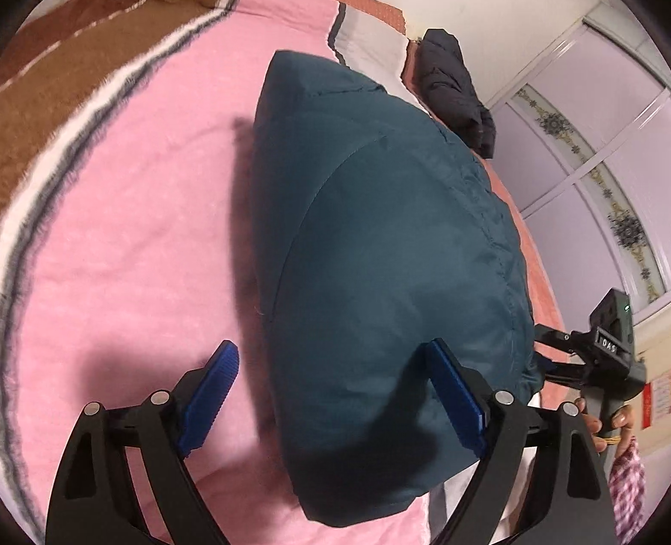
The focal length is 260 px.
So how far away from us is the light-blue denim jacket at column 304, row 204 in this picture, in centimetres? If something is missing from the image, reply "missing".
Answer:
missing
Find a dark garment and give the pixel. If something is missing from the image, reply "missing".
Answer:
column 453, row 85
